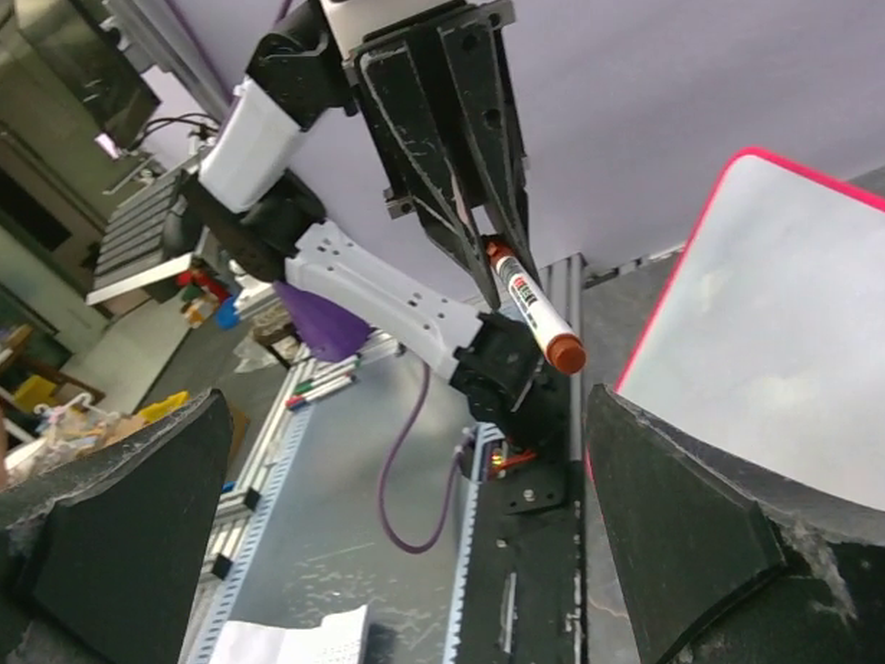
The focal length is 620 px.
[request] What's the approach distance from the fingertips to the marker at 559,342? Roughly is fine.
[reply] 1 inch
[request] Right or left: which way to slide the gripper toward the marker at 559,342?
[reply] right
